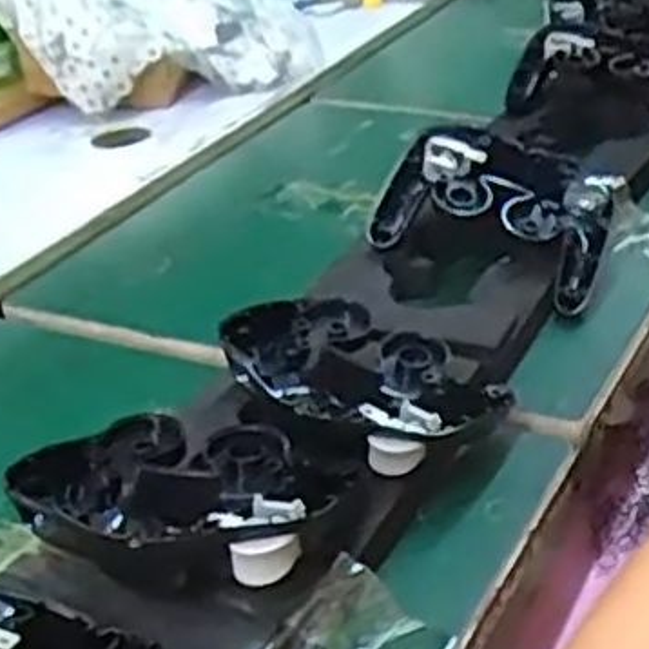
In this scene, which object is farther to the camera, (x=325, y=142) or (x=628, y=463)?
(x=325, y=142)

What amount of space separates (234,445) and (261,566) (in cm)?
7.3

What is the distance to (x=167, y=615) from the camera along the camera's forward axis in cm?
42.6

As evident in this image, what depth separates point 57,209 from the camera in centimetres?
97.0

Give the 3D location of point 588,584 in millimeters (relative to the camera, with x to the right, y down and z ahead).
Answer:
(148, 145, 594)

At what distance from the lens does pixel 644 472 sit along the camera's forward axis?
65.7cm

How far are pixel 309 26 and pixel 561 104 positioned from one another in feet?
1.26

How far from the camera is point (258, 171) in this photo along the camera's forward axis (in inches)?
36.31

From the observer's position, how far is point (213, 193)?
0.89 meters

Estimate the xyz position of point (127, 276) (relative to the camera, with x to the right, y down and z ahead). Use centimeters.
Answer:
(-12.9, -3.0, 75.9)

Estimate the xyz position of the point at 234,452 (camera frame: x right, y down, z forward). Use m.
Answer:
(-0.038, 0.054, 0.465)

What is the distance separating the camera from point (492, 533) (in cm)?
49.9

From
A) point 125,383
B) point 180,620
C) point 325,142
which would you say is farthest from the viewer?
point 325,142

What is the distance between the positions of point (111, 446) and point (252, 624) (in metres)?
0.10

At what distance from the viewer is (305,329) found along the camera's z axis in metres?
0.56

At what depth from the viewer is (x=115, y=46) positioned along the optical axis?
3.325 ft

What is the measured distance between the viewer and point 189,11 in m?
1.09

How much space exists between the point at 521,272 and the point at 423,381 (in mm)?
169

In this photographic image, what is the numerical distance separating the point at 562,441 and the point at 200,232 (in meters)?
0.36

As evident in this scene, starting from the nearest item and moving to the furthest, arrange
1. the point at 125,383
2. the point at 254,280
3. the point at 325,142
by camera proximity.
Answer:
the point at 125,383
the point at 254,280
the point at 325,142

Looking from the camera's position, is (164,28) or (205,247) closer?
(205,247)

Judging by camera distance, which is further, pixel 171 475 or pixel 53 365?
pixel 53 365

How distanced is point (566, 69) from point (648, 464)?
0.36m
